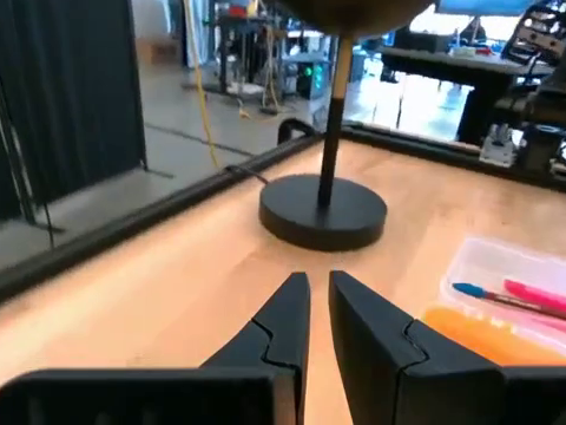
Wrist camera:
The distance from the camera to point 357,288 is 9.3 centimetres.
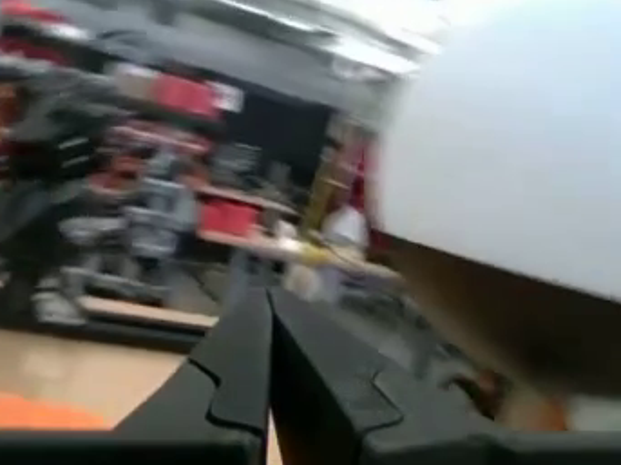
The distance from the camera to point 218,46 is 433.2 centimetres.
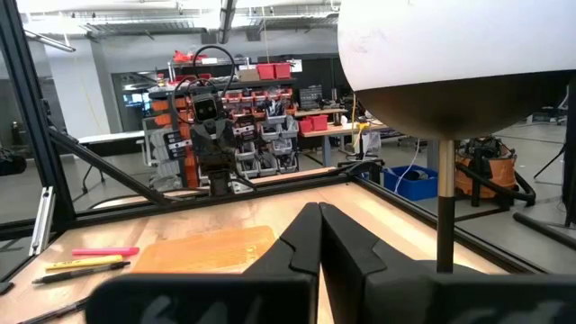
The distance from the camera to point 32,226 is 66.1 centimetres.
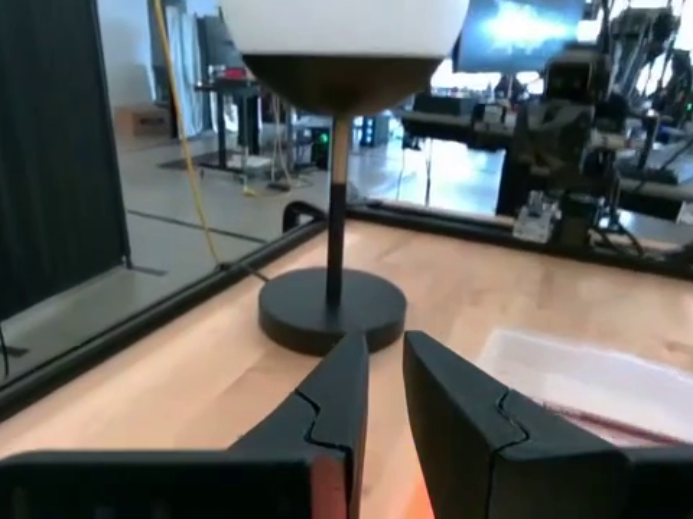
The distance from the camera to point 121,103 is 445.8 centimetres.
